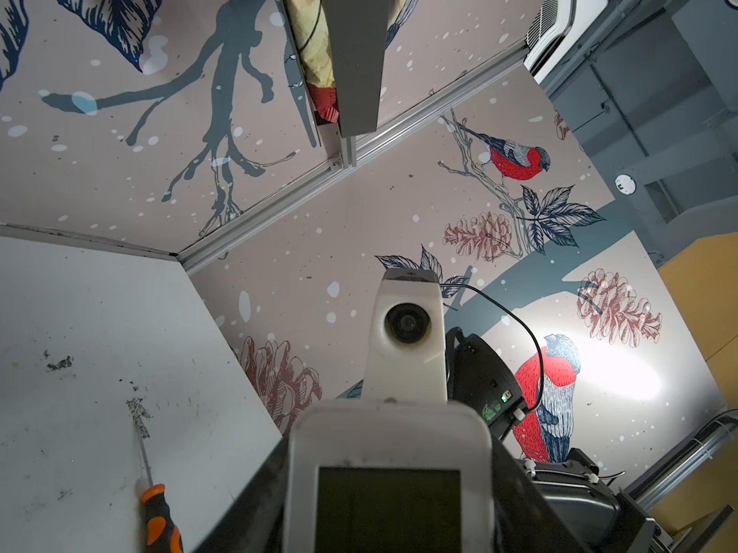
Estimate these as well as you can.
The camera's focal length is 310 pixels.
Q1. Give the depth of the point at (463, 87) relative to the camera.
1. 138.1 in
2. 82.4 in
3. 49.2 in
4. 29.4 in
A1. 4

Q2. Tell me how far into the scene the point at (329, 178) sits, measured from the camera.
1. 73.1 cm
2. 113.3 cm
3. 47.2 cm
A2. 1

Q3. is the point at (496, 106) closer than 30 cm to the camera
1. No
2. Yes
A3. 1

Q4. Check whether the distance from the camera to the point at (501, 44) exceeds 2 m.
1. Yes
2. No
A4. 2

